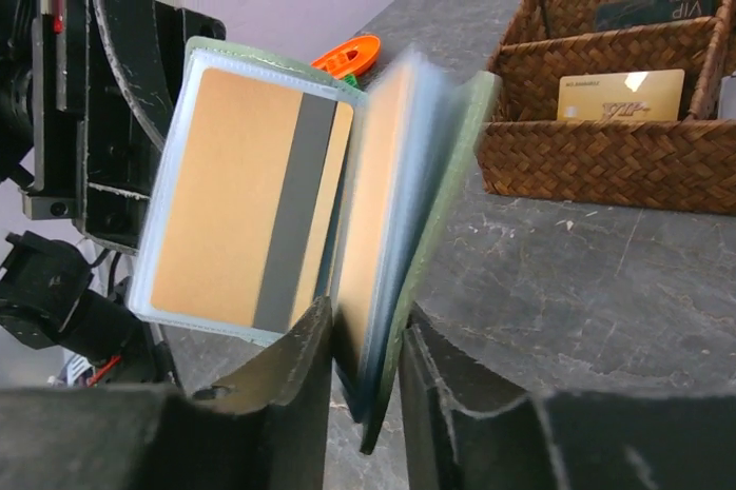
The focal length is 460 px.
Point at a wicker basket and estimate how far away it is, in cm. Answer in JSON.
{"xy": [702, 165], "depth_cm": 26.5}
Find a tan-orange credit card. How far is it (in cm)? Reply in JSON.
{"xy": [627, 95], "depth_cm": 34.1}
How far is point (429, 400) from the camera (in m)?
0.07
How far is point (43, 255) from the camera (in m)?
0.41
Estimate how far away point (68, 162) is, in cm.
19.0
